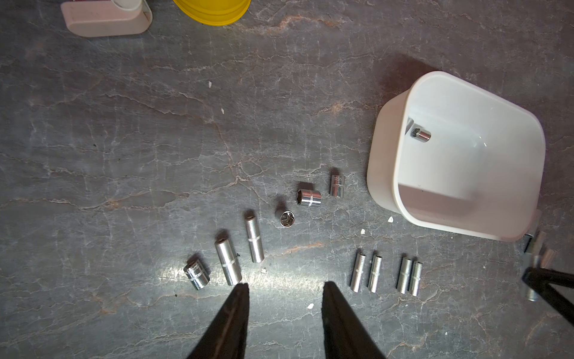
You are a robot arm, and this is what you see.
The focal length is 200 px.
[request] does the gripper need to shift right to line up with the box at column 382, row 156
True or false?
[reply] true
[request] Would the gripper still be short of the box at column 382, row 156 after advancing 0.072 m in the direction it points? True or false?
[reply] true
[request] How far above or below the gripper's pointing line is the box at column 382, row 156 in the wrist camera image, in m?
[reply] 0.001 m up
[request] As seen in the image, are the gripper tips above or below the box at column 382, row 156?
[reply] below
